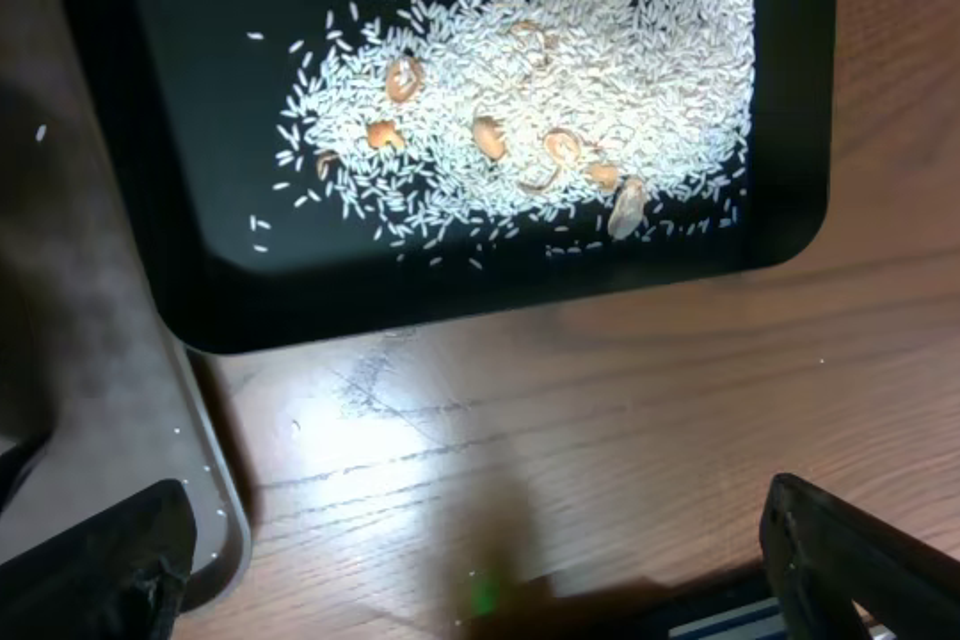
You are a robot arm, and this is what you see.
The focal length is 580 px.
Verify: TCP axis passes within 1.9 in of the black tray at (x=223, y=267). No
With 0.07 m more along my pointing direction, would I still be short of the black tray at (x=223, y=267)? Yes
